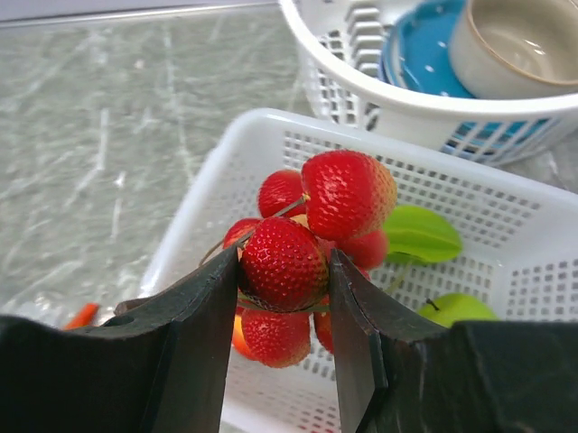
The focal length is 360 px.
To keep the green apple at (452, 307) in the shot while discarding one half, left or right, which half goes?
Left
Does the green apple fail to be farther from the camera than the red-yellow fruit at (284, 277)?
No
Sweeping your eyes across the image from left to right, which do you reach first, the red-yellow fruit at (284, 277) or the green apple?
The red-yellow fruit
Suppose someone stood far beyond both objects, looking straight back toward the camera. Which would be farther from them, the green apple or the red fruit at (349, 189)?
The red fruit
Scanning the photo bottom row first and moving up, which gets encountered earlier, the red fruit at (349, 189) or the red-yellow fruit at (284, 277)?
The red-yellow fruit
